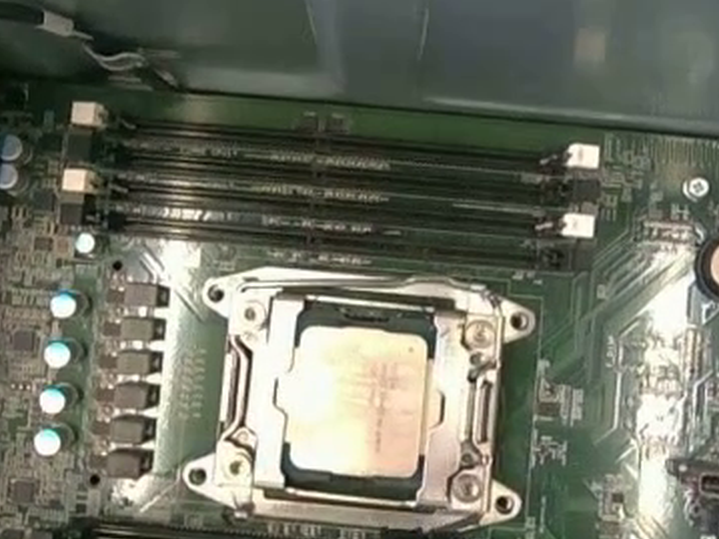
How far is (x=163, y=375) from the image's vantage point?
0.250 metres

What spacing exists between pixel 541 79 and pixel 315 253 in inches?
3.41

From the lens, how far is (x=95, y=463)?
249 mm

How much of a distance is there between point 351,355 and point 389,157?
0.063m

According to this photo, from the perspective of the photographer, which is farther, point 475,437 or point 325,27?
point 475,437

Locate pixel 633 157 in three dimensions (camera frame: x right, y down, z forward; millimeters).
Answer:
(88, -36, 250)

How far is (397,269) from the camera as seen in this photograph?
0.250 m

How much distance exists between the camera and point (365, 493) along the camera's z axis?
24.1 centimetres

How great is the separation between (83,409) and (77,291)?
0.037 meters

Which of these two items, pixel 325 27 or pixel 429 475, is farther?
pixel 429 475

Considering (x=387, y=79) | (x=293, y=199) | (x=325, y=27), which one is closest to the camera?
(x=325, y=27)

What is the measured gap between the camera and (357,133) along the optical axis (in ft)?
0.829

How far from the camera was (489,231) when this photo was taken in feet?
0.811

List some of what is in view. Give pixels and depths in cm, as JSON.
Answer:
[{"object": "cpu", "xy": [359, 403], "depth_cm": 24.0}, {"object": "green motherboard", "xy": [643, 375], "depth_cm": 24.5}]

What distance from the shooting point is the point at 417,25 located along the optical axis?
18.5 centimetres

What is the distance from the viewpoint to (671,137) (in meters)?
0.252

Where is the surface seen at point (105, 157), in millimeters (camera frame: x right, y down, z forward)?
(-78, -35, 245)

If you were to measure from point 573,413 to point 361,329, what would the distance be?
0.071 meters
